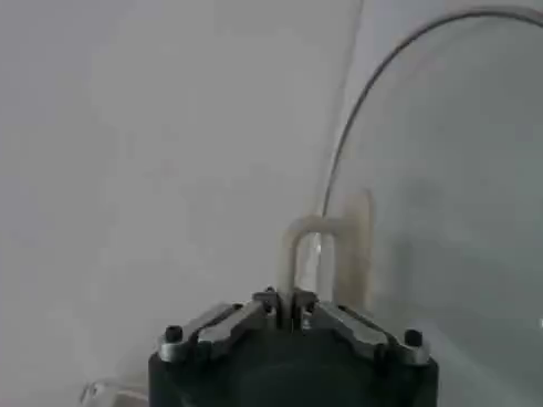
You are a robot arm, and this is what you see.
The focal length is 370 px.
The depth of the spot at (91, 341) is 421mm.
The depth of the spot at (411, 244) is 234mm.
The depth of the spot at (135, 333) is 427mm.
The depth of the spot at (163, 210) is 395mm.
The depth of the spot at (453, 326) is 190mm.
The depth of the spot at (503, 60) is 178mm.
